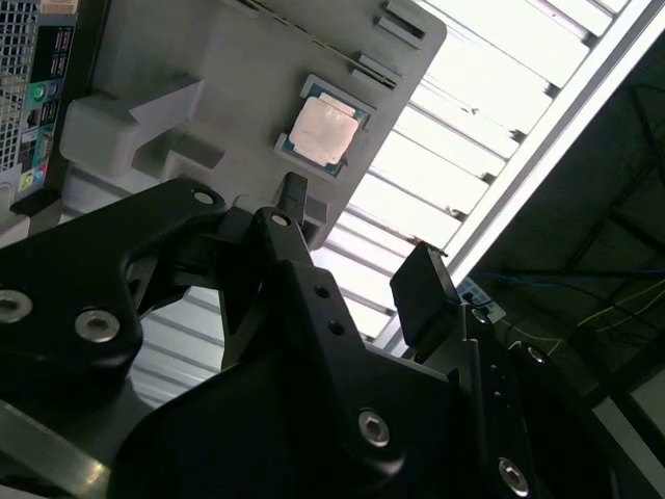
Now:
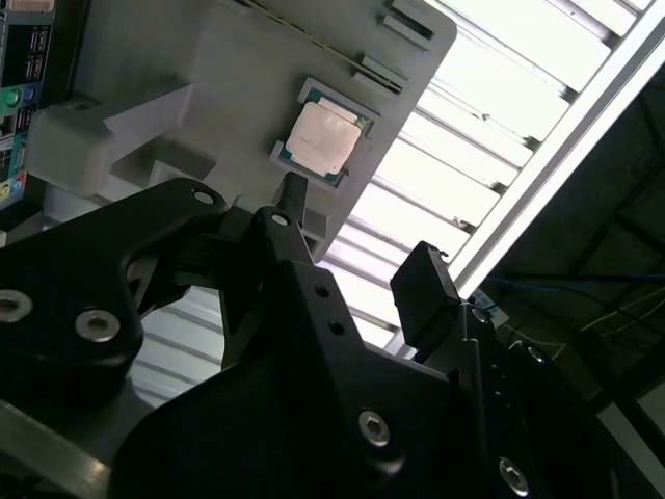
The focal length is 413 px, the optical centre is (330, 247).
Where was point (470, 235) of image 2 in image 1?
[461, 223]
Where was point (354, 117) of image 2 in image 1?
[352, 111]
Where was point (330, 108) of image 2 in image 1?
[330, 102]
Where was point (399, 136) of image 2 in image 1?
[394, 129]
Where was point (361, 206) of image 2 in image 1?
[358, 195]
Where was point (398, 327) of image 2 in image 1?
[395, 316]
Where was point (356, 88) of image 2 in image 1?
[354, 84]
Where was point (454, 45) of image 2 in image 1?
[444, 44]
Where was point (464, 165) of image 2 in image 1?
[455, 157]
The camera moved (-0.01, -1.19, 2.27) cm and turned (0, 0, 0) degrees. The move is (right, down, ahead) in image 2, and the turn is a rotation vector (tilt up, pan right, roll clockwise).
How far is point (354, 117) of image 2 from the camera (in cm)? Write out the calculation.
Same point in image 1: (352, 111)
Lens distortion: small
Corrected for the turn = (352, 111) rotated by (0, 0, 0) degrees = (352, 111)
Shift in y = 111 - 117 = -6 px, too small to triangulate
Depth by eye ~ 28.1 cm
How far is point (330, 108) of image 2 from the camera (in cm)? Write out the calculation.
Same point in image 1: (330, 102)
Lens distortion: small
Corrected for the turn = (330, 102) rotated by (0, 0, 0) degrees = (330, 102)
Shift in y = 102 - 108 = -6 px, too small to triangulate
Depth by eye ~ 27.8 cm
